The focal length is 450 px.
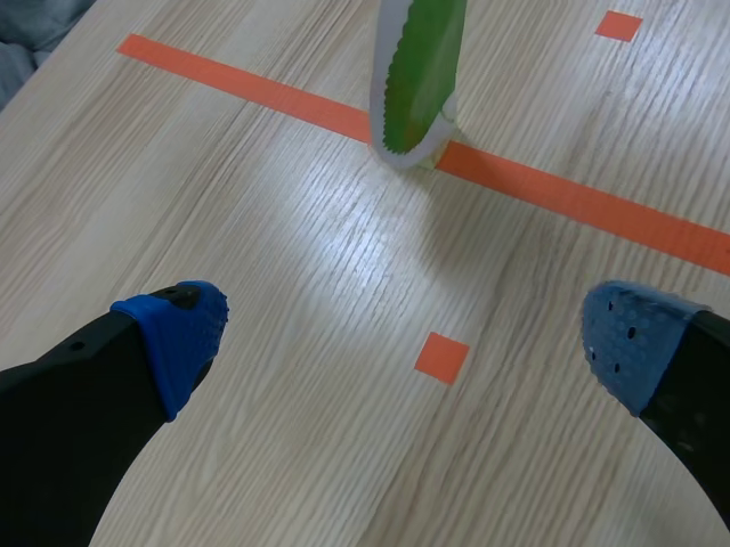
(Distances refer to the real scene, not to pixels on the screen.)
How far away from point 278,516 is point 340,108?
0.746 feet

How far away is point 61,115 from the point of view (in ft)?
1.091

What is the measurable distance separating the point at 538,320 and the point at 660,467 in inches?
2.92

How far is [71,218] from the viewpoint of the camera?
0.966 feet

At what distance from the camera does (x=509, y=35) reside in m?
0.267

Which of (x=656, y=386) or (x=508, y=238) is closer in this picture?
(x=656, y=386)

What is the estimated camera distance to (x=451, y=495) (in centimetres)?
19.0

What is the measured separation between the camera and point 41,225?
299 mm

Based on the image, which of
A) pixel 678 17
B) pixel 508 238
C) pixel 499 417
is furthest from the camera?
pixel 678 17

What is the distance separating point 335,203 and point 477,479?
0.515ft

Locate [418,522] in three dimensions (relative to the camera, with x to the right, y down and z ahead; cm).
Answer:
(2.1, 10.2, 18.9)

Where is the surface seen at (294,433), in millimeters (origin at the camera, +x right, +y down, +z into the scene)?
(-35, 72, 214)

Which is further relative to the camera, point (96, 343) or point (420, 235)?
point (420, 235)

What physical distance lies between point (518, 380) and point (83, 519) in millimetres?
171

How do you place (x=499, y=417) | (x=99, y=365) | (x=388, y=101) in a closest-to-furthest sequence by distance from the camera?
1. (x=99, y=365)
2. (x=388, y=101)
3. (x=499, y=417)

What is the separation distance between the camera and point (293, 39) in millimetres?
306

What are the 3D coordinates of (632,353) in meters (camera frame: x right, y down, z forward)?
(0.053, 0.014, 0.090)

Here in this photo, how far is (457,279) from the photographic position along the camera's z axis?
0.727 feet

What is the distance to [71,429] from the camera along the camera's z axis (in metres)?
0.068

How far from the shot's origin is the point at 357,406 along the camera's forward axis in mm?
212

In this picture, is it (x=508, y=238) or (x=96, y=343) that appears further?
(x=508, y=238)

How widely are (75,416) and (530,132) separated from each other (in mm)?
240

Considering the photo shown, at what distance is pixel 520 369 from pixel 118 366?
0.168 meters
